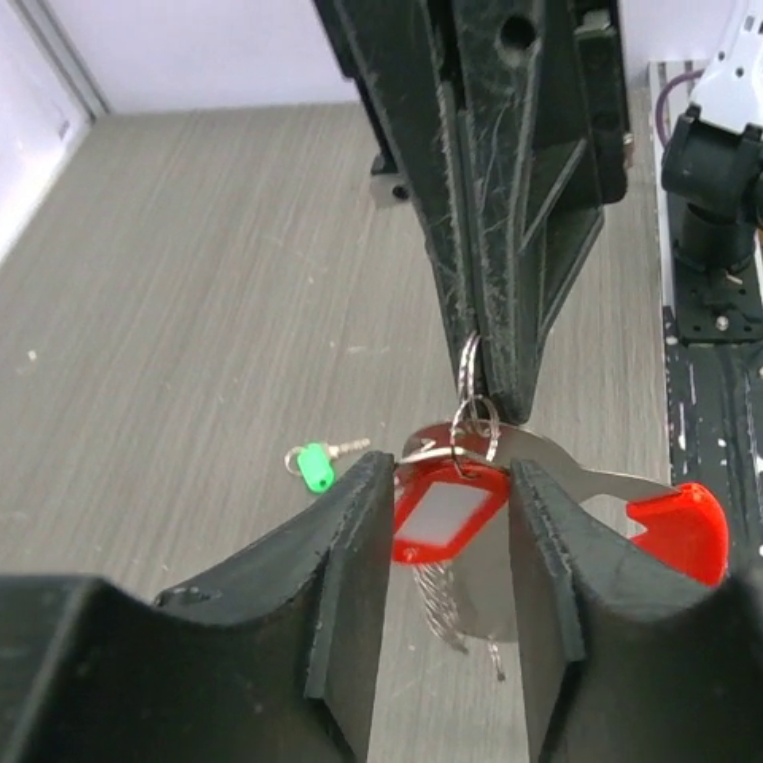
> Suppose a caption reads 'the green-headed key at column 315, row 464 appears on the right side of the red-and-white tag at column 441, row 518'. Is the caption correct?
no
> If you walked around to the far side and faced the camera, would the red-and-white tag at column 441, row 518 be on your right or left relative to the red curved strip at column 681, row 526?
right
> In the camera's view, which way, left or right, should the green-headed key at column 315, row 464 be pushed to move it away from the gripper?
left
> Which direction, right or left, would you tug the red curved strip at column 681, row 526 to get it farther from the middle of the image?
right
